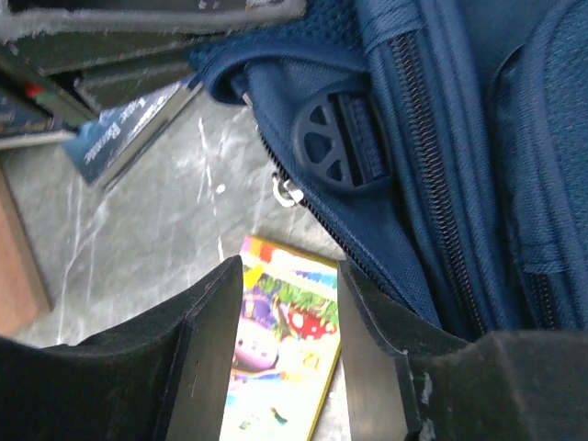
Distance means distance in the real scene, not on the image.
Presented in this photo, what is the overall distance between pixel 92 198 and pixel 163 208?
0.08 meters

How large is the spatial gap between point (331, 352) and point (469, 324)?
146 mm

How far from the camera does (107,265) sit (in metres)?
0.35

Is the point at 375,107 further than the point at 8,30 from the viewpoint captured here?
Yes

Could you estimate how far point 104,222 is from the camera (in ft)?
1.17

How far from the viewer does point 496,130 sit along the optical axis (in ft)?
0.42

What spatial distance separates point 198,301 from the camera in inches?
3.91

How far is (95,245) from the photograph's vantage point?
359 mm

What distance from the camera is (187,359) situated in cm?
7.9

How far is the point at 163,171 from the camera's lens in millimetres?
336

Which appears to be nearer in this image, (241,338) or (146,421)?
(146,421)

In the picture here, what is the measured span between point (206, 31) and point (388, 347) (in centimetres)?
10.2

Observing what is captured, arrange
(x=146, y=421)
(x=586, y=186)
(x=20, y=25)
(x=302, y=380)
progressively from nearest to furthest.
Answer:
(x=146, y=421), (x=20, y=25), (x=586, y=186), (x=302, y=380)

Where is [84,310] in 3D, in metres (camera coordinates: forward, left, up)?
(0.361, 0.189, -0.081)

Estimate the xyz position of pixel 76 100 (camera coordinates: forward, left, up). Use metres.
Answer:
(0.132, 0.072, 0.040)

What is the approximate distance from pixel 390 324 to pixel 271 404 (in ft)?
0.73

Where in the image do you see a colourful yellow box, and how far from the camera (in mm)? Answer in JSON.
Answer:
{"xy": [284, 358], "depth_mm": 275}

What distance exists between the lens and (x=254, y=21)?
0.394 feet
